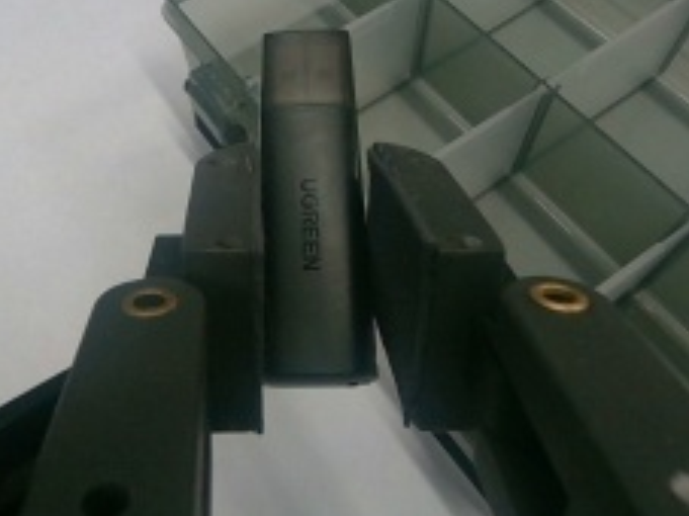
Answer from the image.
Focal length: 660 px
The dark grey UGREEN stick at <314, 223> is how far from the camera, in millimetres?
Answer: Around 104 mm.
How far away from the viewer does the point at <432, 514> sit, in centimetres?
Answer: I'd say 16.8 cm.
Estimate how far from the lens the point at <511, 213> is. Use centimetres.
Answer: Somewhere near 20.5 cm.
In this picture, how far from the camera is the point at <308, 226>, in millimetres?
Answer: It's 104 mm away.
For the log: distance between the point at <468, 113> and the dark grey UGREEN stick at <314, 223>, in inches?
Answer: About 4.9 in, straight-line.
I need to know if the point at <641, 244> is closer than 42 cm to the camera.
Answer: Yes
